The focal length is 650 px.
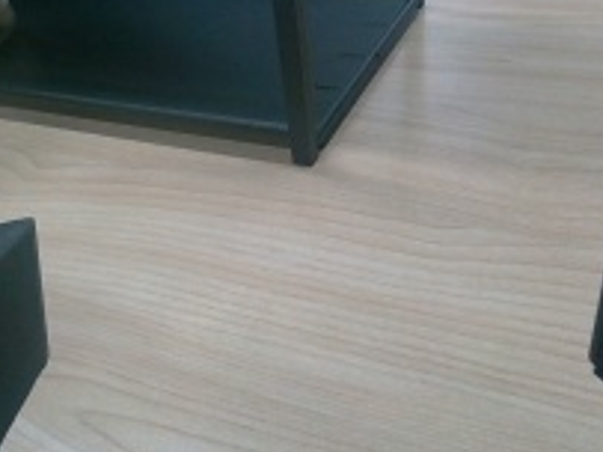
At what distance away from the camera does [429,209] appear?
0.870 feet

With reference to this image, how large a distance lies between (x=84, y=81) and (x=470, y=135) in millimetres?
226

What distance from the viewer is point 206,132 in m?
0.328

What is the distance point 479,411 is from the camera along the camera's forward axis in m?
0.190

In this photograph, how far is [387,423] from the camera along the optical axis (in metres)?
0.190

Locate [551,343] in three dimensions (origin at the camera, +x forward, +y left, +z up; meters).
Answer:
(0.207, -0.077, -0.036)

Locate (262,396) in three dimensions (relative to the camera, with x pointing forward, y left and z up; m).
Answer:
(0.202, 0.012, -0.053)

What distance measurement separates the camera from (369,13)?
0.406 metres

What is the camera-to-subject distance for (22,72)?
0.401 m

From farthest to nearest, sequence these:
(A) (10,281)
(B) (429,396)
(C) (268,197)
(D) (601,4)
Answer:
(D) (601,4) > (C) (268,197) > (B) (429,396) > (A) (10,281)

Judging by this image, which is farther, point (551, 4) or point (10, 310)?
point (551, 4)

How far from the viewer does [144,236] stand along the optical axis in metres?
0.272

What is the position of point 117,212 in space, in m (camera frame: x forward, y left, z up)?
(0.288, 0.084, 0.006)

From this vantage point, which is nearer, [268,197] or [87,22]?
[268,197]

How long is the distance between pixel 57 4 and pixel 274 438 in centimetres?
44.2

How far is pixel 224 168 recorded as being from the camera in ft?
1.006

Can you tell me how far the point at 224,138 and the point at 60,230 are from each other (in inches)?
3.69

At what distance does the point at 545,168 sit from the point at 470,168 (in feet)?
0.098

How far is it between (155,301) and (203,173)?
8.3cm

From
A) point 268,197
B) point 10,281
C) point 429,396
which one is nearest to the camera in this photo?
point 10,281

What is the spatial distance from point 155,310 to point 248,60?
191 mm

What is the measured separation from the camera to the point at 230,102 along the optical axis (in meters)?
0.337
